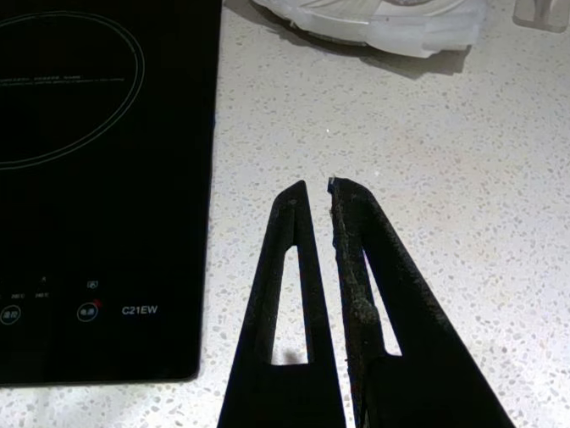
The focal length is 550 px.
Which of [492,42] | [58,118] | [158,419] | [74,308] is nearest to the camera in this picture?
[158,419]

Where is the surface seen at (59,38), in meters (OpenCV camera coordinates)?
(-0.200, -0.155, 0.483)

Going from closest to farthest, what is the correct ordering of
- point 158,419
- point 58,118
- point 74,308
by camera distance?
point 158,419
point 74,308
point 58,118

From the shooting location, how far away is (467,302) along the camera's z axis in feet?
1.091

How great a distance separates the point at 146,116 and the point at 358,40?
0.179m

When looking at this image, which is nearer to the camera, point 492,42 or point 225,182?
point 225,182

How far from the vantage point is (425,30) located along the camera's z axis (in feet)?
1.381

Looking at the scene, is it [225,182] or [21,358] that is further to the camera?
[225,182]

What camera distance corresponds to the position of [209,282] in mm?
345

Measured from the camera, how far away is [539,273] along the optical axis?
0.343m

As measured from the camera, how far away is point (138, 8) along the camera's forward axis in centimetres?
50.5

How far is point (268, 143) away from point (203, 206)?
7.4 centimetres

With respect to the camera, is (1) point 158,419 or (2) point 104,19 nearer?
(1) point 158,419

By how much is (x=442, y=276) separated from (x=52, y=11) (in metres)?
0.421

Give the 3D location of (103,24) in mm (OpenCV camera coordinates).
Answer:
(-164, -171, 493)

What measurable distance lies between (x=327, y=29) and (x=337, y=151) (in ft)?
0.365

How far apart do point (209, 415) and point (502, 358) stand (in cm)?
16.8

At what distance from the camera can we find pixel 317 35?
0.463m

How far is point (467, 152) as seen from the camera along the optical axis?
0.401 metres

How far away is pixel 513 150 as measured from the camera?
401mm

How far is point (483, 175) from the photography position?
0.388 metres

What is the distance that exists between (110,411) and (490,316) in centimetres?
22.6

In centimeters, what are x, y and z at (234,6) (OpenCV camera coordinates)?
(-4.8, -19.4, 51.1)
